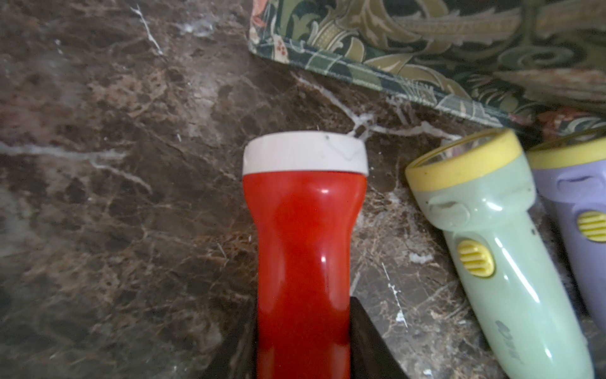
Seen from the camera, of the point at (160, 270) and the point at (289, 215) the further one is the point at (160, 270).
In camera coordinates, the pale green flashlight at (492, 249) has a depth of 93 millimeters.
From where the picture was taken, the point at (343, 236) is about 75 millimeters away.
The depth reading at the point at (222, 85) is 107 millimeters.
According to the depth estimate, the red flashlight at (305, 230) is 70 millimeters from the camera.
